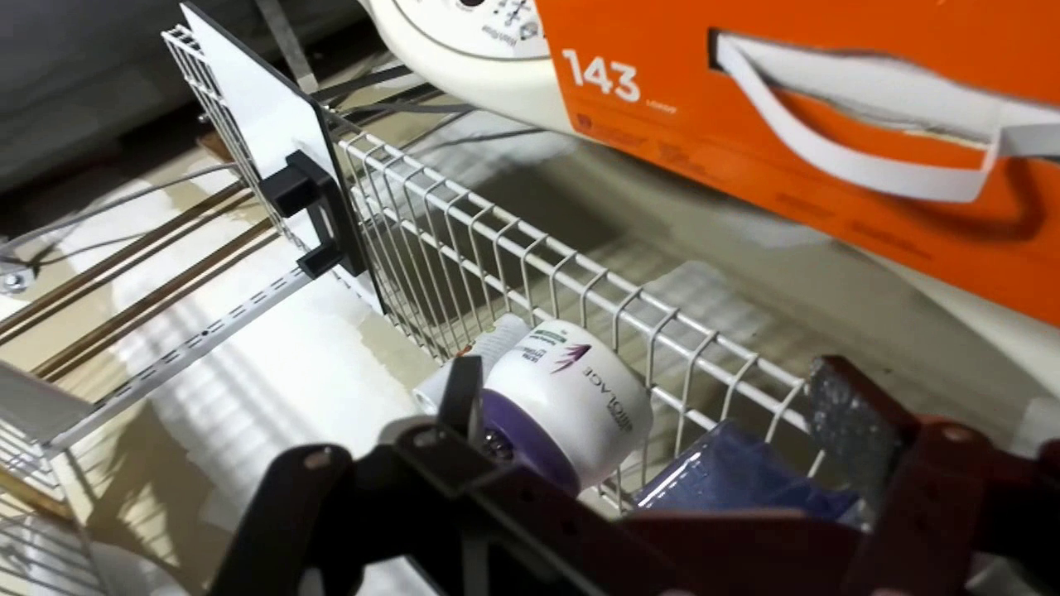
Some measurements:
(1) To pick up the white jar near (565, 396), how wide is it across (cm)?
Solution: The white jar near (565, 396): about 9.6 cm.
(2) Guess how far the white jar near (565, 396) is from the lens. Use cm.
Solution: Looks like 35.3 cm.
